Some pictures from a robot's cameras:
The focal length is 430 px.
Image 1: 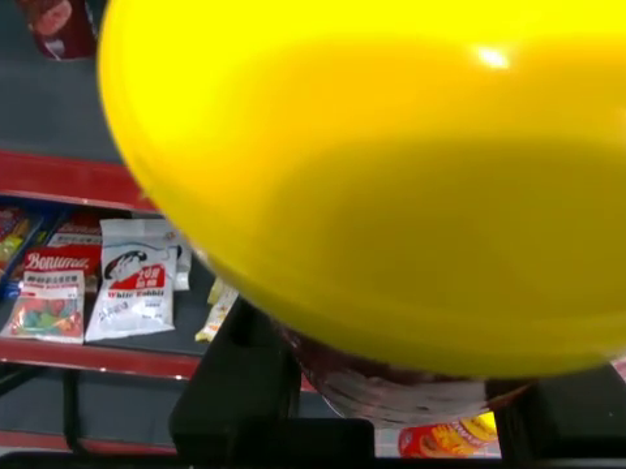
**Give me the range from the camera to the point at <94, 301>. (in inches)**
30 inches

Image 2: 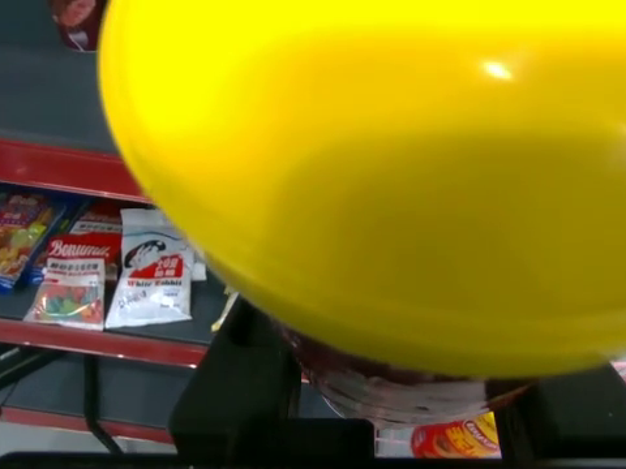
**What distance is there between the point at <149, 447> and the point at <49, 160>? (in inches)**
34 inches

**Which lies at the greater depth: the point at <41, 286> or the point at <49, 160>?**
the point at <41, 286>

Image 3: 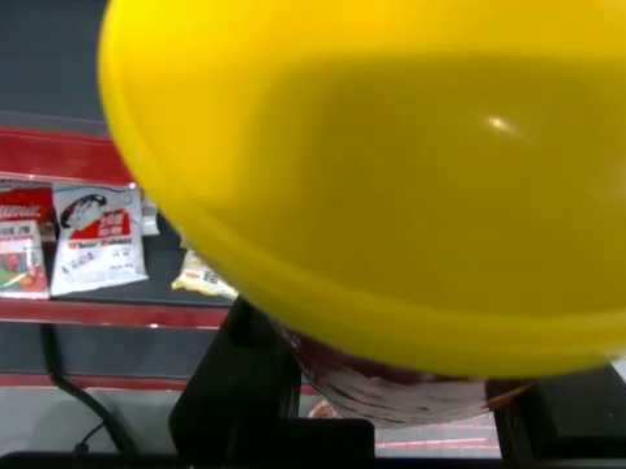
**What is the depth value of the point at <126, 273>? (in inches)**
27 inches

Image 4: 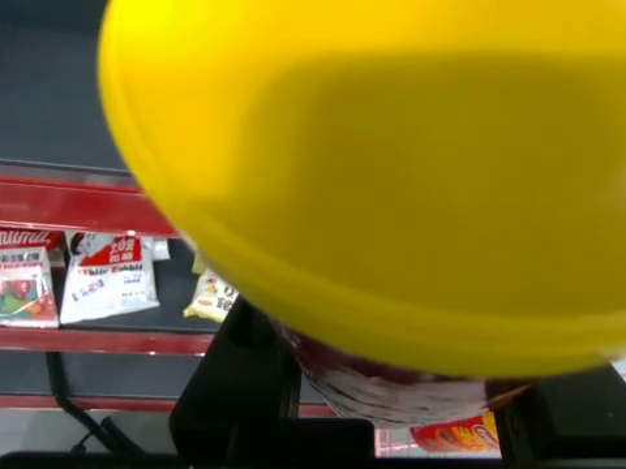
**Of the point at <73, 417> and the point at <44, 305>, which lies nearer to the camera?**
the point at <44, 305>

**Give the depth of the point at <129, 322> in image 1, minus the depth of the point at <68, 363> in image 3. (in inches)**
-11 inches

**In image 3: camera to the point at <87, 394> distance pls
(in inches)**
41 inches

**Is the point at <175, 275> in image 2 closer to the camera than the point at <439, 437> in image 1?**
no

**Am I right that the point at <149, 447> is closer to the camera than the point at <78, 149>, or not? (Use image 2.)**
no

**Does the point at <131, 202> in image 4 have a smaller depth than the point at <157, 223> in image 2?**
yes

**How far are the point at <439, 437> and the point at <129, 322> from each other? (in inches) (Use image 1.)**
21 inches

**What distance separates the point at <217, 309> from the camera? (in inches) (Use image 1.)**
29 inches

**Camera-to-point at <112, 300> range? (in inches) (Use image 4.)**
27 inches

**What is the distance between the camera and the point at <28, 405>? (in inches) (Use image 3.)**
41 inches

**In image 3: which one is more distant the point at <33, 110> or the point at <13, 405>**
the point at <13, 405>

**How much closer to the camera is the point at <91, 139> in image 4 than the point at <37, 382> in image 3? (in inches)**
27 inches

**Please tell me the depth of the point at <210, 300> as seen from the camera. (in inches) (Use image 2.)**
31 inches

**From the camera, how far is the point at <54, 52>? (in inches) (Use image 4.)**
14 inches

